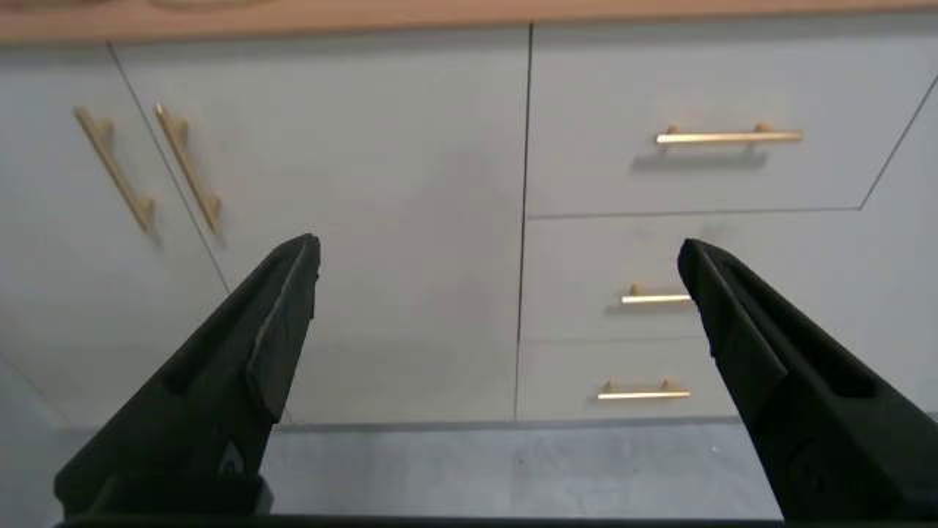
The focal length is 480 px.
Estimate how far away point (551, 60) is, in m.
0.414
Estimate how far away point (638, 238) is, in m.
0.548
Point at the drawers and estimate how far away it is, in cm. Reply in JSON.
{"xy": [616, 88], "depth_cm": 43.2}
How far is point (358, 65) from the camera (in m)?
0.414
